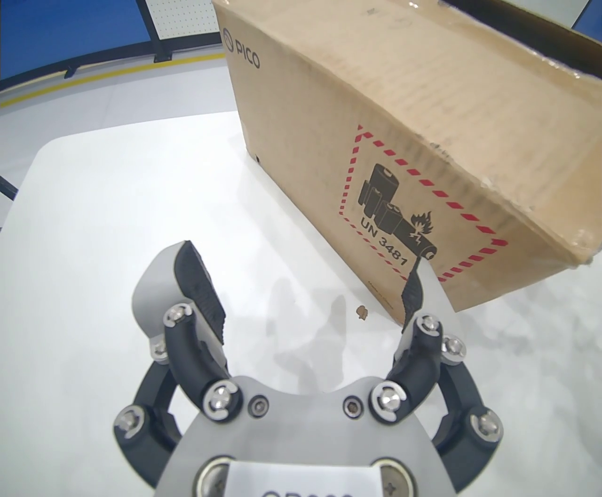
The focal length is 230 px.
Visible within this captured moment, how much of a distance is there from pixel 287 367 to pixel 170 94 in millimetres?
1882

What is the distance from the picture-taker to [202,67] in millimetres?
1592

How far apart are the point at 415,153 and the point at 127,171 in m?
0.36

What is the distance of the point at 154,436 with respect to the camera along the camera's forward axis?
6.1 cm

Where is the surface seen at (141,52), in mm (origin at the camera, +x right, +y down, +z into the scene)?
(-1262, -1497, 1578)

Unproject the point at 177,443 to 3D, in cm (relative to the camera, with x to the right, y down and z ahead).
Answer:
(-4.0, 6.0, 6.5)

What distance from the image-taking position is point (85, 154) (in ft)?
1.03

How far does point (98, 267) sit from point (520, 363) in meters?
0.45

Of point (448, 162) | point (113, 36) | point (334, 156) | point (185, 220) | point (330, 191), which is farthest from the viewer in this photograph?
point (113, 36)

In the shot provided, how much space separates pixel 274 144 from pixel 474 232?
192 millimetres

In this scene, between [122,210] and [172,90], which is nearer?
[122,210]

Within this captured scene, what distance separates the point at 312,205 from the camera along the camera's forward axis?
0.23 meters

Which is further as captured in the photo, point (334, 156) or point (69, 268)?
point (69, 268)

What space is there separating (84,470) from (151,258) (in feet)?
0.62

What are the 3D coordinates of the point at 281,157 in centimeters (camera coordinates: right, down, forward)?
(-2.6, -9.5, 23.1)

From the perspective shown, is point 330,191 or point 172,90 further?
point 172,90

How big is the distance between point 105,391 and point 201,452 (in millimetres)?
218

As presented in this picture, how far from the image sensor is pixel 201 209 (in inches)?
10.83

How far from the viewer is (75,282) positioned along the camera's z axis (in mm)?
229

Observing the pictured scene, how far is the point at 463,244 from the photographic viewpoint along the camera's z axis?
114 millimetres

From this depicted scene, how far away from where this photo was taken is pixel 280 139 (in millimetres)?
210

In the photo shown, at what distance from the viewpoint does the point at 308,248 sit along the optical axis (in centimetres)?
25.3

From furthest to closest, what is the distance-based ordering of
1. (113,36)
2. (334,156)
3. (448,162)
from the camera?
(113,36), (334,156), (448,162)
